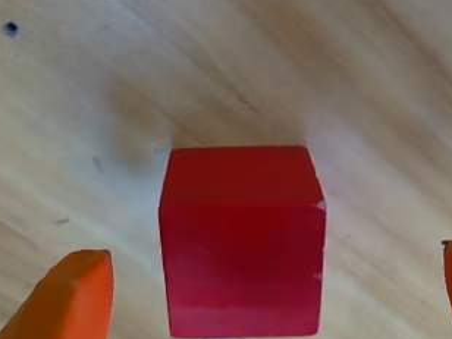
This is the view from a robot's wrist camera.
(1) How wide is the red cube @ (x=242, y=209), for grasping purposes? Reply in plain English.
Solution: The estimated width of the red cube @ (x=242, y=209) is 39 millimetres.
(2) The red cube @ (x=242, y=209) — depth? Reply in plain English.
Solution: The camera is separated from the red cube @ (x=242, y=209) by 135 millimetres.
